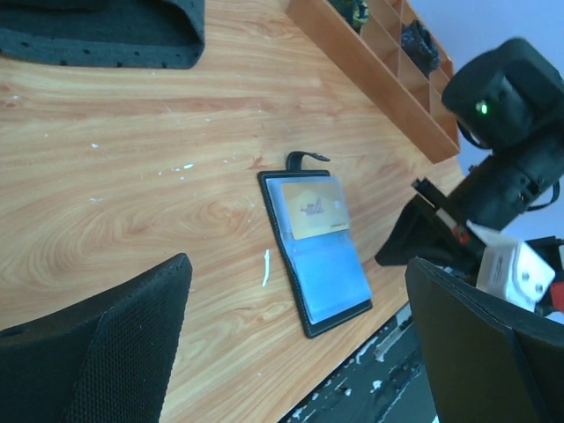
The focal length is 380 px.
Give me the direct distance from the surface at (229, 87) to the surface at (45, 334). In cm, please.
33.2

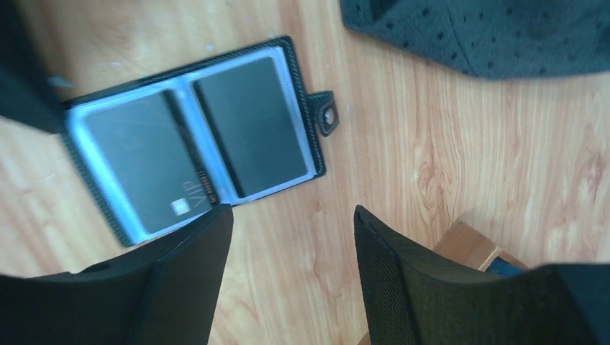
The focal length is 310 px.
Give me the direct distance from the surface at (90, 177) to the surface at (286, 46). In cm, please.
15.1

